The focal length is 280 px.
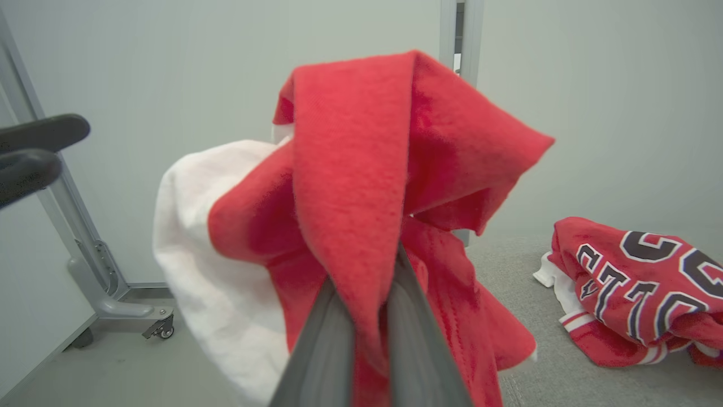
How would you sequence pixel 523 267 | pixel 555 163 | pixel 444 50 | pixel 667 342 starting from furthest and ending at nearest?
pixel 555 163
pixel 444 50
pixel 523 267
pixel 667 342

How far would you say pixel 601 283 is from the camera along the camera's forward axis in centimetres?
24.5

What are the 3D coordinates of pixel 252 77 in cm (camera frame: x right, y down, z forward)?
(-23.2, -26.6, 58.1)

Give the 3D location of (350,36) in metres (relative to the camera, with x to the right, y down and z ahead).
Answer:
(-0.023, -0.333, 0.550)

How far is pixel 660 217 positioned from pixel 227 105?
110.2cm

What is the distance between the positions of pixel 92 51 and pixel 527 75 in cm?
91.9

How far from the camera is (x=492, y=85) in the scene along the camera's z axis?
58.0cm

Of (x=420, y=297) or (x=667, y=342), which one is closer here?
(x=420, y=297)

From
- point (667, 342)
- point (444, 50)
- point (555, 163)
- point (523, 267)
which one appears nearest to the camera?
point (667, 342)

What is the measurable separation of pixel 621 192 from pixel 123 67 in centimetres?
118.4

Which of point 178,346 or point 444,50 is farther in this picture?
point 178,346

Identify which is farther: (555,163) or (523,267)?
(555,163)

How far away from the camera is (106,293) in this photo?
0.698 m

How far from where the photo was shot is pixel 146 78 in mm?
580

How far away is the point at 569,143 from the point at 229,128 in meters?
0.774

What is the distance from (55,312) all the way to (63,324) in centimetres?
3.7

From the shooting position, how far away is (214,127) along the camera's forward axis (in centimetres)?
62.2

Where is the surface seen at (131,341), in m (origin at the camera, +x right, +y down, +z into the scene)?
(-0.606, 0.364, 0.701)

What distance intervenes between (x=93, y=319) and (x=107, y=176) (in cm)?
37.0

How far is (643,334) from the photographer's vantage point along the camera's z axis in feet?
0.665

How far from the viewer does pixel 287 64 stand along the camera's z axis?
57.1 cm

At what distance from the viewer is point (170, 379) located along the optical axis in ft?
1.983

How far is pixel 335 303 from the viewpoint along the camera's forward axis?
7.0 cm
